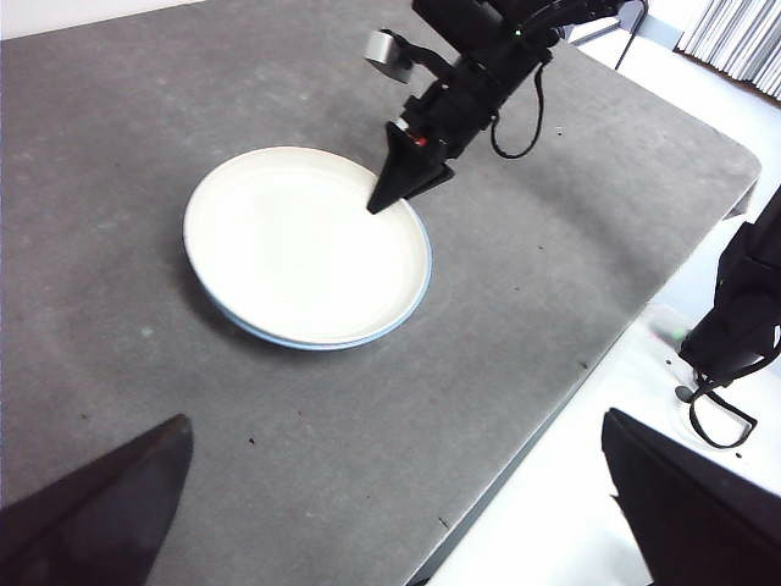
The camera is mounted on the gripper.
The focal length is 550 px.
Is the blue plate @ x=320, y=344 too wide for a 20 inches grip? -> no
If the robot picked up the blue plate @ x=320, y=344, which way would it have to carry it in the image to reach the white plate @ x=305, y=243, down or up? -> up
